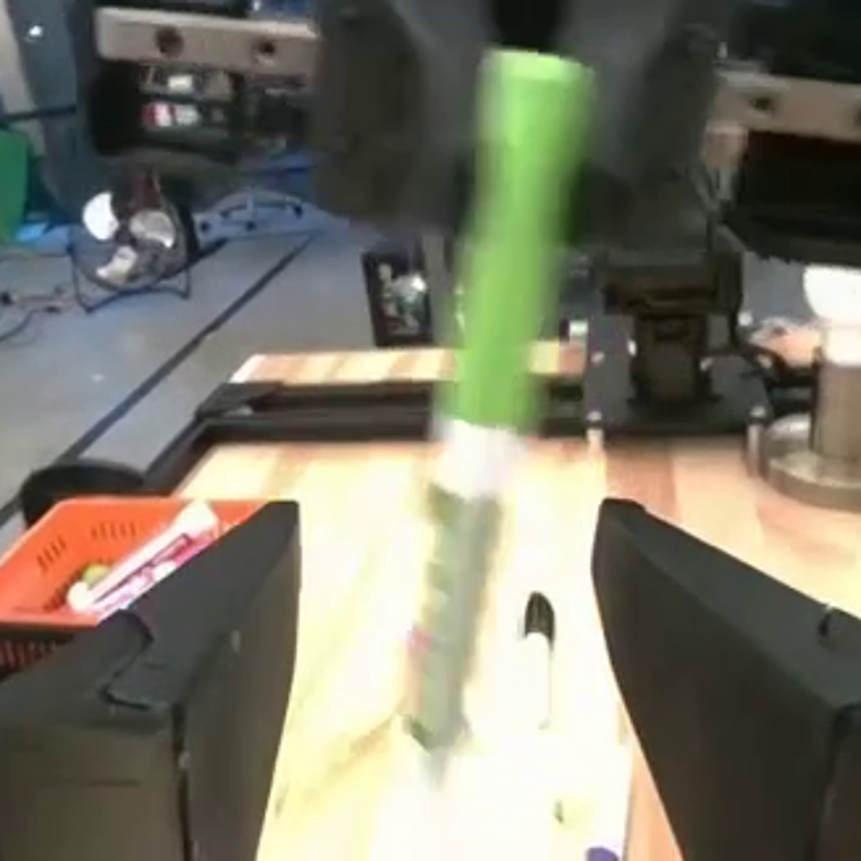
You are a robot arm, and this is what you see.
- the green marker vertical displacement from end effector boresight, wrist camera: 2.2 inches up
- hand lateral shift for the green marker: 0.4 inches to the right
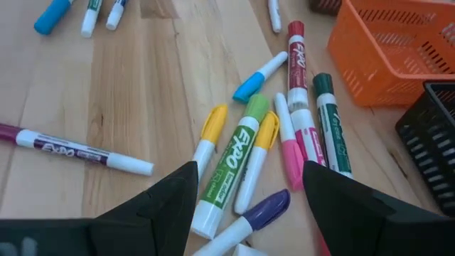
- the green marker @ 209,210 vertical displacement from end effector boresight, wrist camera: 1.6 inches down
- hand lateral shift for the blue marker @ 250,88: 0.4 inches to the right
